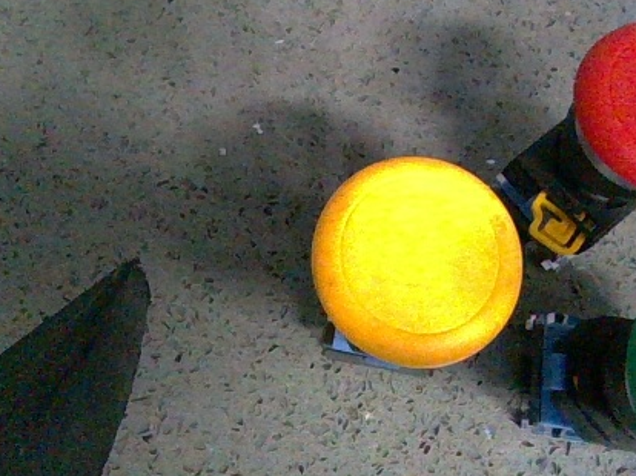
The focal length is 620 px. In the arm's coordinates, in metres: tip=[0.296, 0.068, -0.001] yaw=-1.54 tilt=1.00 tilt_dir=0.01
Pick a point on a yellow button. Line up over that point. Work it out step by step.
Yellow button: pixel (415, 254)
Spot straight below the gripper: (387, 286)
Gap right in the picture: about 0.004 m
Gap up in the picture: about 0.005 m
Picture right, in the arm's axes = (cos(yaw), sin(yaw)) = (cos(-1.54), sin(-1.54)) = (0.031, -1.000)
Picture up, in the arm's axes = (-sin(yaw), cos(yaw)) = (1.000, 0.031)
Move = gap right * picture right + gap up * picture up = 0.004 * (0.031, -1.000) + 0.005 * (1.000, 0.031) = (0.005, -0.004) m
Goal = tip + move = (0.296, 0.068) + (0.005, -0.004) = (0.301, 0.064) m
Distance to move = sqrt(0.005^2 + (-0.004)^2) = 0.006 m
Lined up already (within 0.02 m)? 0.006 < 0.02, so yes
